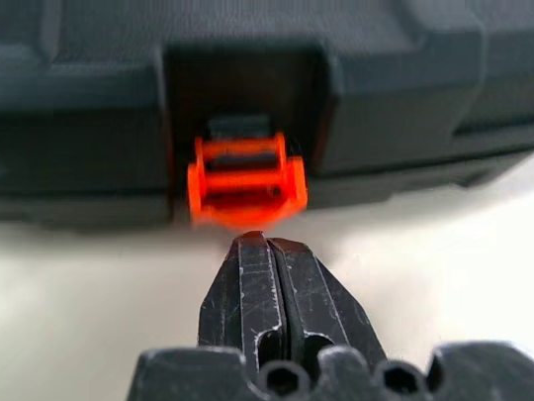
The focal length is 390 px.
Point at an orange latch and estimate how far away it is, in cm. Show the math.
Location: (244, 182)
Opposite edges: (188, 185), (305, 179)
Apparent span = √((305 - 188)² + (185 - 179)²) = 117 px
Real span ≈ 2.8 cm
Distance from the camera = focal length · real span / apparent span = 390 · 2.8 / 117 = 9.3 cm
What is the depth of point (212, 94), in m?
0.089
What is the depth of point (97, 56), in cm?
7.9
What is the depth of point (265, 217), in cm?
10.1
